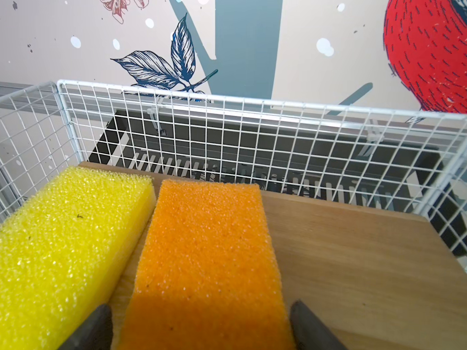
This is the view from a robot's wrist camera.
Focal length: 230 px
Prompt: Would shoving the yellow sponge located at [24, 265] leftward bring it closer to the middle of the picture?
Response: No

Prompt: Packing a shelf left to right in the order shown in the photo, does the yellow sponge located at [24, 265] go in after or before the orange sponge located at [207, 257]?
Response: Before

